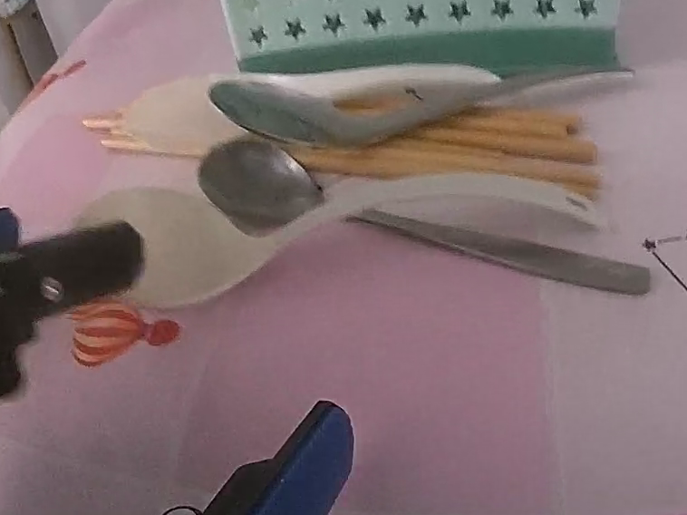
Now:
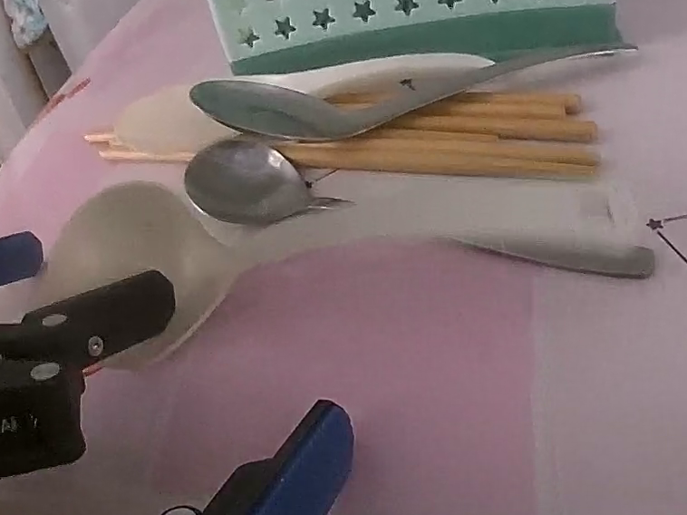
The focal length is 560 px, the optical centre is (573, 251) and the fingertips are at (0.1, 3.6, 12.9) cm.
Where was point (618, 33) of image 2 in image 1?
[616, 56]
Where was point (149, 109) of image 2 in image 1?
[157, 101]
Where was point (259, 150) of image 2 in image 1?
[273, 152]
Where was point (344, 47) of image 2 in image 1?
[353, 53]
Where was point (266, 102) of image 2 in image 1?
[281, 104]
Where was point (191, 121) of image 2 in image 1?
[200, 117]
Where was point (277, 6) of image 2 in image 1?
[289, 7]
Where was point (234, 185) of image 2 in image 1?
[248, 184]
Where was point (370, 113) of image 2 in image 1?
[380, 122]
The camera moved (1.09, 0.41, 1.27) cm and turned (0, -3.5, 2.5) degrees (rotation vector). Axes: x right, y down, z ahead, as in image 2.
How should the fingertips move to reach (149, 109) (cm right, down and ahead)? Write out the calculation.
Match in image 1: (157, 101)
Lens distortion: too large to triangulate
Estimated depth ≈ 18.0 cm
Right of the camera ≈ -17.9 cm
Down from the camera ≈ -6.0 cm
Offset = (right, down, depth) − fingertips = (-17.9, -6.0, 18.0) − (0.1, 3.6, 12.9) = (-18.0, -9.6, 5.1) cm
Between the fingers? no
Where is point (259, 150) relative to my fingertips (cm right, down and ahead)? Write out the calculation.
Match in image 1: (273, 152)
Lens distortion: significant, but it mostly cancels in the depth
With the camera's turn undone = (273, 152) rotated by (0, 3.5, -2.5) degrees = (312, 167)
Parallax in x = 312 − 259 = 53 px
Pixels from centre = 312 − 573 = -261 px
Depth = (focal length × move right − pixels from centre × move ahead) / parallax = (560 × 1.09 − (-261) × 1.27) / 53 = (610.4 − (-331.47)) / 53 = 941.87 / 53 = 17.8 cm
Right of the camera ≈ -11.4 cm
Down from the camera ≈ -3.7 cm
Offset = (right, down, depth) − fingertips = (-11.4, -3.7, 17.8) − (0.1, 3.6, 12.9) = (-11.5, -7.3, 4.9) cm
Between the fingers? no
